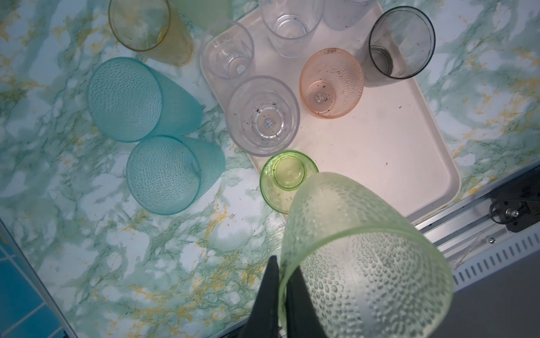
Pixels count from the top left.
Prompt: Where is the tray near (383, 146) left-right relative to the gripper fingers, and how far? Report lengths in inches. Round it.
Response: Right 6 inches

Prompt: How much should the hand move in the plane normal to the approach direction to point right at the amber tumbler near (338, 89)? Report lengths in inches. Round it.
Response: Right 3 inches, then up 2 inches

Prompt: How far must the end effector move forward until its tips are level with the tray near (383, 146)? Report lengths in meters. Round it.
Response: 0.21 meters

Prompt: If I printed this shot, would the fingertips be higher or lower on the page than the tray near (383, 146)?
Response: Lower

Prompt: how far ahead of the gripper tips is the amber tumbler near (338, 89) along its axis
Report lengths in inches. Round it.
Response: 9 inches

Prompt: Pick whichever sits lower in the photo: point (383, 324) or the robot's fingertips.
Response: Point (383, 324)

